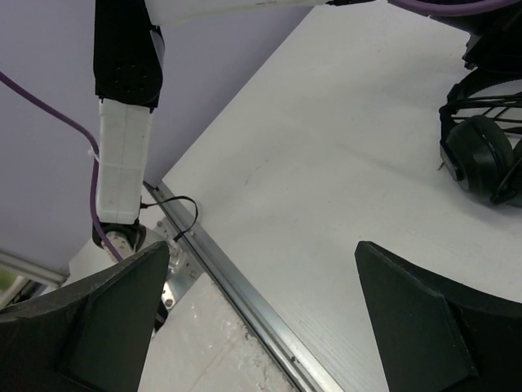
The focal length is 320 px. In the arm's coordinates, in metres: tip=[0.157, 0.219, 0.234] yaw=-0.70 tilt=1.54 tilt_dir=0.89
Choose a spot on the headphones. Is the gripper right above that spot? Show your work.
Headphones: at (481, 161)
Spot straight below the gripper: (399, 357)
Gap right in the picture ≈ 0.131 m
Gap up in the picture ≈ 0.133 m
Picture right, in the arm's axes = (cos(yaw), sin(yaw)) = (cos(-0.70), sin(-0.70)) = (0.765, -0.644)
Picture up, in the arm's axes = (-sin(yaw), cos(yaw)) = (0.644, 0.765)
Move = gap right × picture right + gap up × picture up = 0.131 × (0.765, -0.644) + 0.133 × (0.644, 0.765) = (0.186, 0.017) m
New position = tip + move = (0.157, 0.219) + (0.186, 0.017) = (0.343, 0.236) m
Length of the move = √(0.186² + 0.017²) = 0.187 m
Lined up (within 0.02 m)? 0.187 ≥ 0.02, so no
